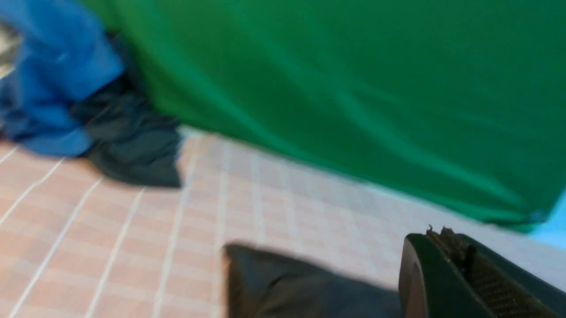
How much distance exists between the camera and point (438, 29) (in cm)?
65.9

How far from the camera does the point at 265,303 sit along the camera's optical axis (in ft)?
1.11

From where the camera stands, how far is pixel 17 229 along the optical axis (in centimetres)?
35.6

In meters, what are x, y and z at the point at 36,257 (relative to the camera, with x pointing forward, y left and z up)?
(0.337, 0.208, -0.079)

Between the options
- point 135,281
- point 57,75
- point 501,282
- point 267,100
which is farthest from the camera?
point 267,100

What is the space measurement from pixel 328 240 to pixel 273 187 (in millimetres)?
125

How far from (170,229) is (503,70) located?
0.61m

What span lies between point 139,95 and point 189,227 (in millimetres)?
286

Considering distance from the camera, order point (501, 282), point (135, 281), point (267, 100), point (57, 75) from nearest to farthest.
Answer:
point (501, 282) < point (135, 281) < point (57, 75) < point (267, 100)

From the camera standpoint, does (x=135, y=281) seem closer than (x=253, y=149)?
Yes

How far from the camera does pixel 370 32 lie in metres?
0.65

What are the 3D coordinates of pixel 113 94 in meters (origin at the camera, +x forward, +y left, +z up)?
(0.570, 0.242, 0.099)

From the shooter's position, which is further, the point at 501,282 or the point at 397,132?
the point at 397,132

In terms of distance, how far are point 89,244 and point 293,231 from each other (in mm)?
244

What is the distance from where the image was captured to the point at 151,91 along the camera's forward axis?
2.168 feet

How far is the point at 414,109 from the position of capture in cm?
71.6

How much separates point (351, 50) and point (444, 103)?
199 millimetres

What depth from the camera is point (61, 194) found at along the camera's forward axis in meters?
0.42

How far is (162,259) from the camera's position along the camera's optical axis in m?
0.39

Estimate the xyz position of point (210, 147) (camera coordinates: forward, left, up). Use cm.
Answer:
(64.6, 12.0, 2.6)

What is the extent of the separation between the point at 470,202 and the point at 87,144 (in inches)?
27.73

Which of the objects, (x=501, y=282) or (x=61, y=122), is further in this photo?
(x=61, y=122)

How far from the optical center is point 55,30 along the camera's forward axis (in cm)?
48.5
